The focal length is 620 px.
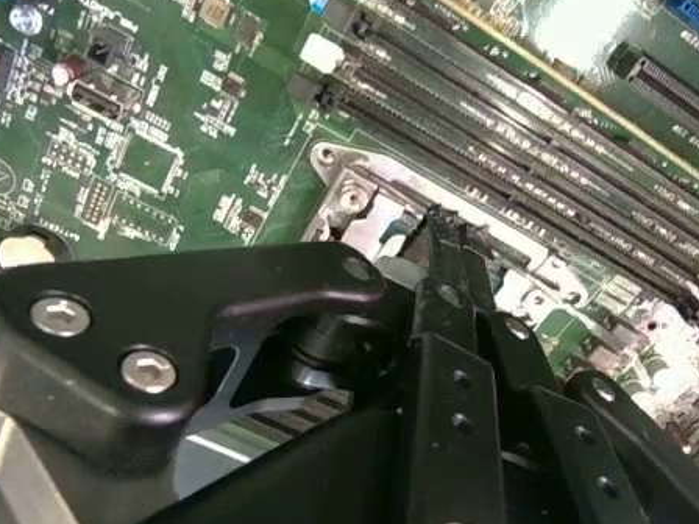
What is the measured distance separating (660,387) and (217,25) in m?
0.188

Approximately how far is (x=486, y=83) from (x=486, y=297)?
0.069m

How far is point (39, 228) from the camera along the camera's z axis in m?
0.206

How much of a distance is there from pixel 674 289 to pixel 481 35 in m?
0.103

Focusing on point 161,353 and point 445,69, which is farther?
point 445,69

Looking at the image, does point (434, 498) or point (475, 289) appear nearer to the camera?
point (434, 498)

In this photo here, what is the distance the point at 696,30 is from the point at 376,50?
8.6 centimetres

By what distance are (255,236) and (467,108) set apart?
7.7 centimetres

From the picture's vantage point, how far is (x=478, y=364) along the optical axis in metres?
0.095

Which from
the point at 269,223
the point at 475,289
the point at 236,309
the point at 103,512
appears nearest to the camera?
the point at 103,512

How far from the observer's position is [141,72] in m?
0.180

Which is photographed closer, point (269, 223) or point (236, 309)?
point (236, 309)

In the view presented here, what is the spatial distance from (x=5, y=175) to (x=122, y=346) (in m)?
0.153

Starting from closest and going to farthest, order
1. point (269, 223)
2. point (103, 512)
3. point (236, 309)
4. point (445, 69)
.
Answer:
point (103, 512), point (236, 309), point (445, 69), point (269, 223)

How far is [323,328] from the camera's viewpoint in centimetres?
10.5

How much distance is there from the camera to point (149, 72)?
0.591ft

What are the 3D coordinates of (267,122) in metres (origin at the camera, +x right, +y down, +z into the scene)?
(-0.023, -0.040, 0.184)

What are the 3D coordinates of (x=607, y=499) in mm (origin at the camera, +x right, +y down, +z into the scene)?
(33, 31, 76)

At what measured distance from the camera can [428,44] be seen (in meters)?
0.166

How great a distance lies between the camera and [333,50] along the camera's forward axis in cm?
15.7

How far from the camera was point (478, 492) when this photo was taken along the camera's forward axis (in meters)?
0.070

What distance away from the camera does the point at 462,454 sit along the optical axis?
75 mm

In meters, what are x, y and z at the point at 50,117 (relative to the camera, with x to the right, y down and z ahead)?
(-0.087, -0.042, 0.189)
